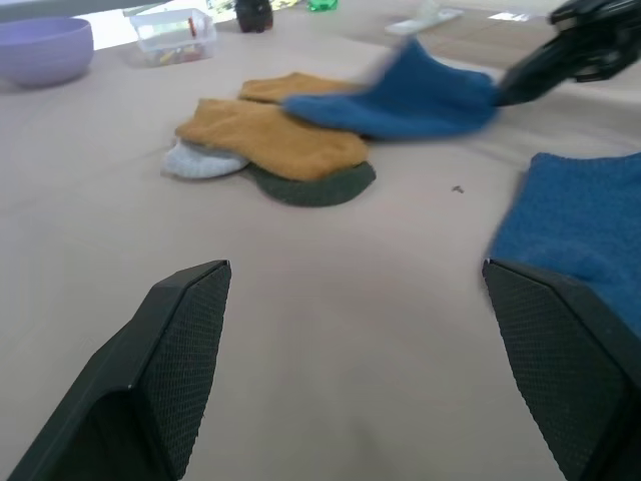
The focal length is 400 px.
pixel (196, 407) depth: 7.6 centimetres
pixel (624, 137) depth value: 29.0 centimetres
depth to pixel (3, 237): 23.5 centimetres
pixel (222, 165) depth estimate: 27.6 centimetres
